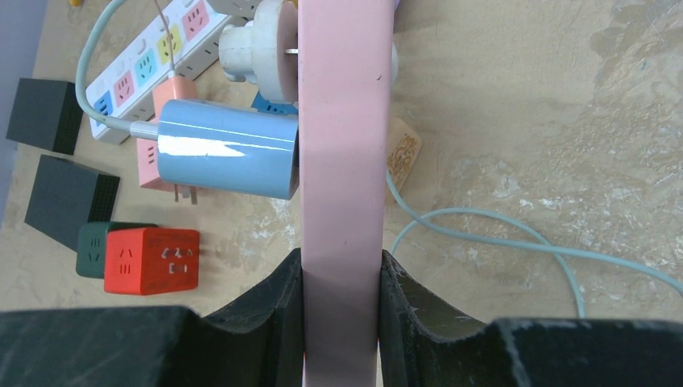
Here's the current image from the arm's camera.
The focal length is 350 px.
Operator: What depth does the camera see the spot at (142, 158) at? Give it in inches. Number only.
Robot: 12.6
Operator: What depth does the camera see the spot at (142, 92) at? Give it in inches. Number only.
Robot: 15.3
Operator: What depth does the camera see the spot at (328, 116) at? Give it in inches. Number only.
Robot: 4.1
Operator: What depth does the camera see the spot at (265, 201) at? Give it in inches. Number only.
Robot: 12.8
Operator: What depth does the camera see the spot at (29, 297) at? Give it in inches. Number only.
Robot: 20.0
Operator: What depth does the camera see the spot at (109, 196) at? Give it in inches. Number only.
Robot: 16.9
